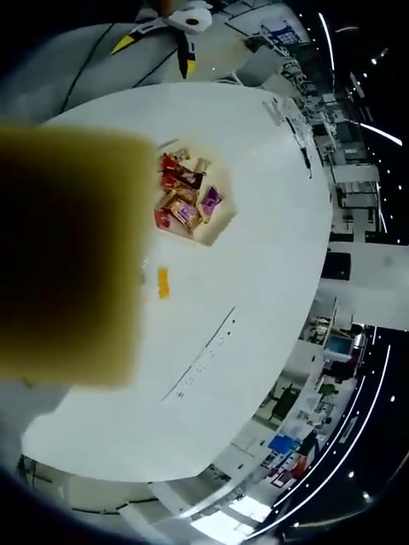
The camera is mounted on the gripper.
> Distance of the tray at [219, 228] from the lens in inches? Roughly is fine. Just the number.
14
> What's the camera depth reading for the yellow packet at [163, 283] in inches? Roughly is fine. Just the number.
12
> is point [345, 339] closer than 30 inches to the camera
No
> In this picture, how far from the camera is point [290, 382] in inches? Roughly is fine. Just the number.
83
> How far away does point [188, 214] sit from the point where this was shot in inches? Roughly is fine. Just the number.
12
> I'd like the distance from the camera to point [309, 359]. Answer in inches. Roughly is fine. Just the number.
65
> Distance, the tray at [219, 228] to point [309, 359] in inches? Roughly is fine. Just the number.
85
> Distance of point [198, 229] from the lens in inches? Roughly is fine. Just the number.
13
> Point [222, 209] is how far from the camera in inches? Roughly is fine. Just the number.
15
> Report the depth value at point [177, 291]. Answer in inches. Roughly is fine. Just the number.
13
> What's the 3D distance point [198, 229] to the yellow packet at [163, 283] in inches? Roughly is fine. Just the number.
5
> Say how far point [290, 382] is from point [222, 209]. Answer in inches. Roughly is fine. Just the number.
115
